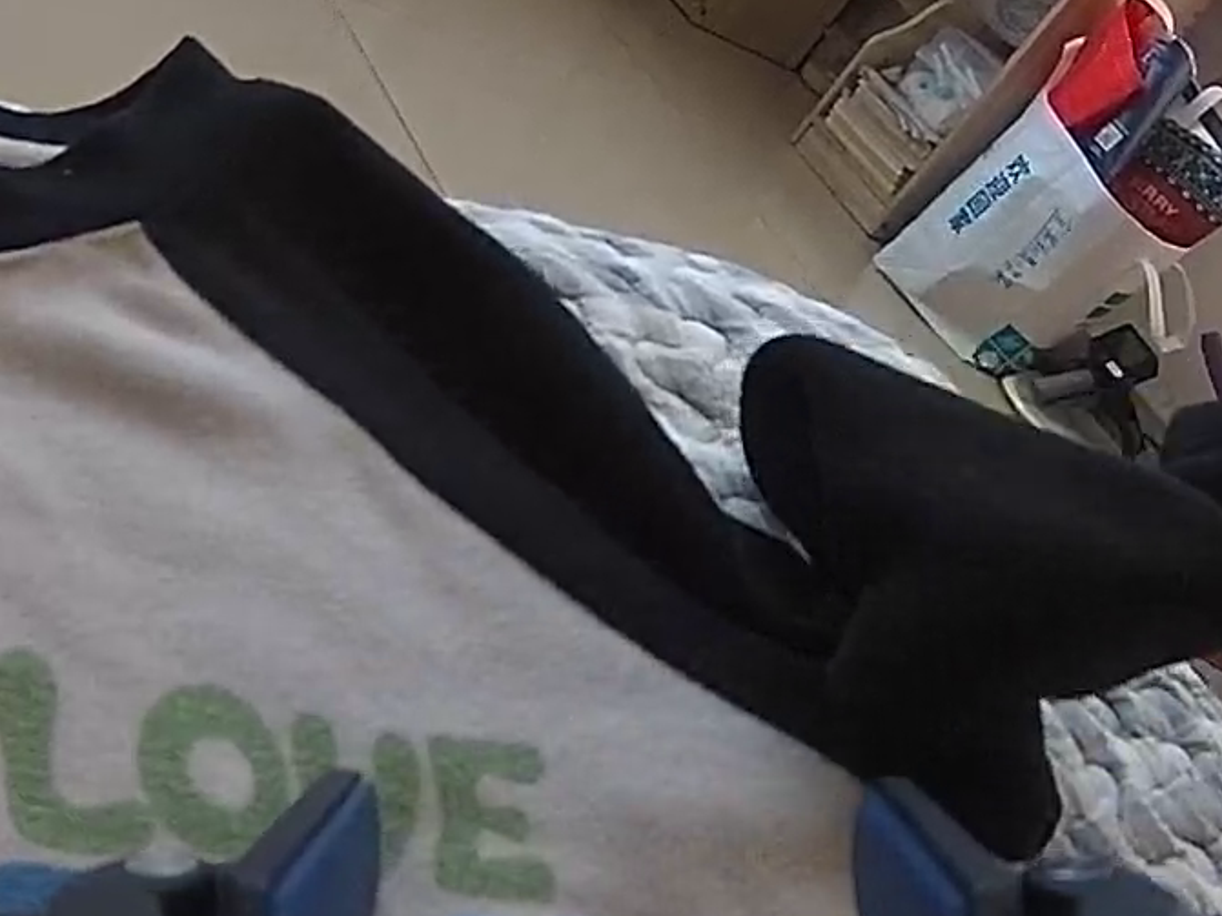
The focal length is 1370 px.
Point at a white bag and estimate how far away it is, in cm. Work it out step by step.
Location: (1026, 243)
Edges: (958, 177), (1090, 315)
Apparent span = sqrt((1090 - 958)^2 + (315 - 177)^2) = 191 px
Actual span ≈ 26.3 cm
Distance from the camera = focal length * actual span / apparent span = 1370 * 26.3 / 191 = 188.6 cm
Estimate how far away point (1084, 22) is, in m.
1.767
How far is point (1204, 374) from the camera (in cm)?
178.9
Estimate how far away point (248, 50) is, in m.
1.261
